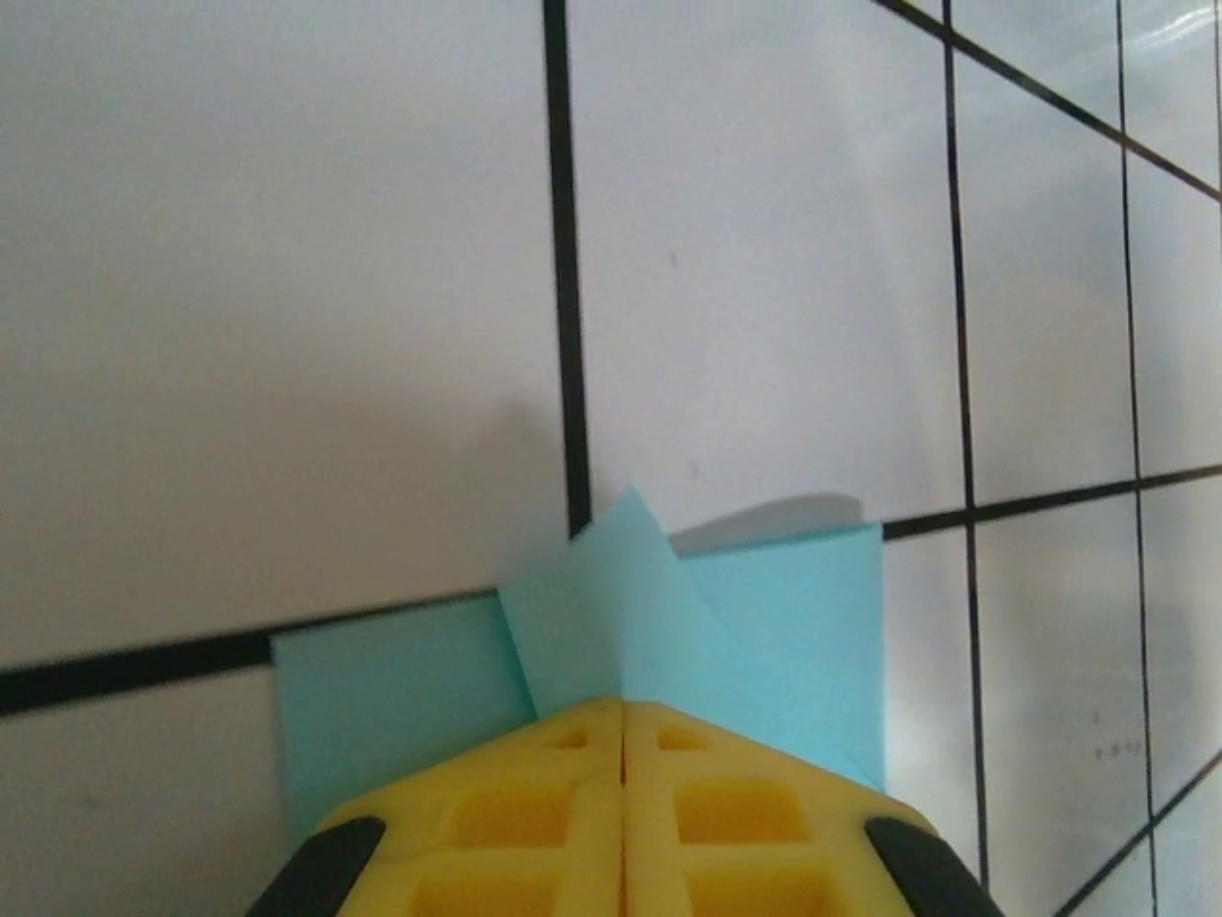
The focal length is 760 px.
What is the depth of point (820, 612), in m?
0.12
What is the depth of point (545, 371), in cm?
9.3
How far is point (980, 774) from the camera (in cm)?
15.8
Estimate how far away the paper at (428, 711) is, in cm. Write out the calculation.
Physical span ≈ 2.7 cm
Edges: (282, 741), (526, 692)
Apparent span = √((526 − 282)² + (741 − 692)²) = 249 px
Distance from the camera = focal length × physical span ÷ apparent span = 760 × 2.7 ÷ 249 = 8.2 cm
